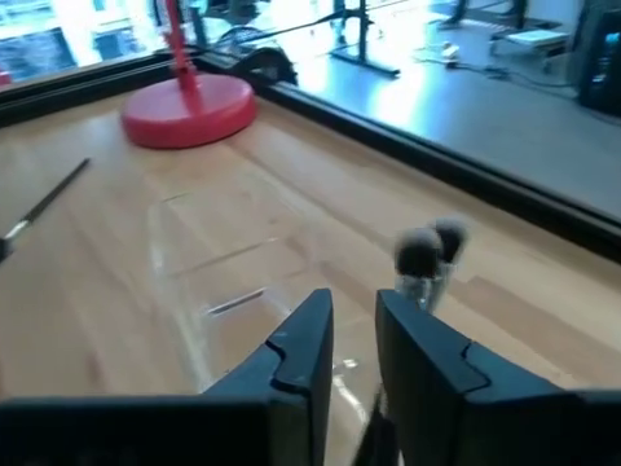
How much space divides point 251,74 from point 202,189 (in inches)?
9.31

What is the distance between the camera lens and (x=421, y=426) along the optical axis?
0.244 ft

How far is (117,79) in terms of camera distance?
1.835 ft

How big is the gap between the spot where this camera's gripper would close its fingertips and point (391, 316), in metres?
0.020

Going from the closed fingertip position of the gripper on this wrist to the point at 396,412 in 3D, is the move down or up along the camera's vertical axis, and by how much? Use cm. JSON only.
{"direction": "down", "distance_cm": 1.9}

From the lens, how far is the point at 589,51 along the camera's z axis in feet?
7.483

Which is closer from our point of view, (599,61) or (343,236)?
(343,236)

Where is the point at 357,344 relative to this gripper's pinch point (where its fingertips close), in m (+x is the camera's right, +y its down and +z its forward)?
(0.012, 0.042, 0.117)

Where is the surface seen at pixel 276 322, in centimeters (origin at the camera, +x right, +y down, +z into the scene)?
(-1.9, 5.2, 24.1)

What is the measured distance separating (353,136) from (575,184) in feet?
5.790

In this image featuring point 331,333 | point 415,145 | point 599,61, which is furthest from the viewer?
point 599,61

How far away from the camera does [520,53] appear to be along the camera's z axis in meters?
3.057

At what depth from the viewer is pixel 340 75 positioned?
3.037 meters

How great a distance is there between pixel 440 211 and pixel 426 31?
3864 millimetres

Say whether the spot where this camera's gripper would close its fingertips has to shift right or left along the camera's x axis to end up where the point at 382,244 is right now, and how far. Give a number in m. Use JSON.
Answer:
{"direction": "right", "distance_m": 0.037}

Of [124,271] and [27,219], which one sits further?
[27,219]

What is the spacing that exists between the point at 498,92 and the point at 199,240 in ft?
9.118

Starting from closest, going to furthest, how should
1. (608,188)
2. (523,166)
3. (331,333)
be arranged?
(331,333)
(608,188)
(523,166)

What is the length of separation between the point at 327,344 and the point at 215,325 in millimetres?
176

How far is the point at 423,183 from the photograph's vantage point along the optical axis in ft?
1.135

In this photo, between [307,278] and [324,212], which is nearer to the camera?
[307,278]

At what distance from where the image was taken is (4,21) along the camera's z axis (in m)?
2.680

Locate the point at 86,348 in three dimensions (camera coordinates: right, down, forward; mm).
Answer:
(-126, 65, 237)

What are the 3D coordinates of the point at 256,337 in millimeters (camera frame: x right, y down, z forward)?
(-30, 58, 235)

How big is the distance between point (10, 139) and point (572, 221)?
0.554 metres

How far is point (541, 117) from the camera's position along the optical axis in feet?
7.545

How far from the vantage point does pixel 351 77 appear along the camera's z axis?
299.9 cm
